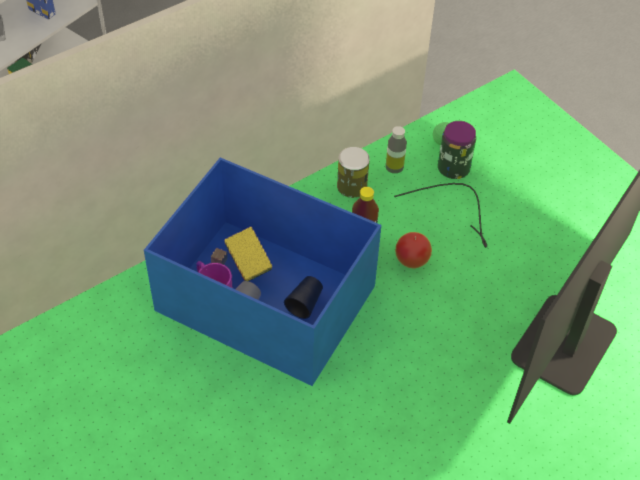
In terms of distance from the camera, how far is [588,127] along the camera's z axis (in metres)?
3.789

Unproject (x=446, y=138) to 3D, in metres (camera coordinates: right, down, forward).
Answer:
(0.304, -0.244, 2.491)

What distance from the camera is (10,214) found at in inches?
100.36

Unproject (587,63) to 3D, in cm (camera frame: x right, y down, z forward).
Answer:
(103.3, -68.1, 400.6)

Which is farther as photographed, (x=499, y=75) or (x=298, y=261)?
(x=499, y=75)

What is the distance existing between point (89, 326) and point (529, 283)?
99.6 centimetres

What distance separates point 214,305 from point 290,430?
0.302 metres

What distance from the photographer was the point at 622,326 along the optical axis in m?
2.313

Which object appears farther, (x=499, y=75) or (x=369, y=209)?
(x=499, y=75)

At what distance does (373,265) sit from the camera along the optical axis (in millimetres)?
2272

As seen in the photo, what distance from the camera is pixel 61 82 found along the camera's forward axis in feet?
7.762

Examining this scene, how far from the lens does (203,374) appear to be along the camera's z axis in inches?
87.08

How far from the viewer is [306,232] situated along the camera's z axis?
2.338 meters

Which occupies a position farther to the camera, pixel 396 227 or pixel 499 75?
pixel 499 75

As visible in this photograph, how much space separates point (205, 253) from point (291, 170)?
2.618 feet

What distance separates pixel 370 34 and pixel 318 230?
2.804 feet

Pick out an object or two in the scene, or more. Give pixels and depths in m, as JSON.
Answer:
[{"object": "bottle", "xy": [396, 151], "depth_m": 2.522}, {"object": "jar", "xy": [457, 149], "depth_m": 2.486}]

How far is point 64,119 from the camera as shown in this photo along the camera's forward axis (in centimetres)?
244.7
